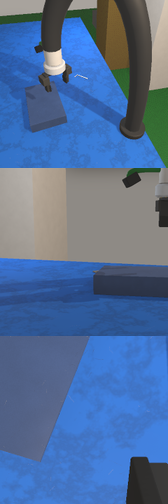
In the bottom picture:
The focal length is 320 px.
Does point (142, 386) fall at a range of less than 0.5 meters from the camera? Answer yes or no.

yes

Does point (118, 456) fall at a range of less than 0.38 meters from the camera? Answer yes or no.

yes

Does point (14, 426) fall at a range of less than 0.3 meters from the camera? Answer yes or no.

yes

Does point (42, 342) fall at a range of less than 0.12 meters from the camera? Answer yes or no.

no

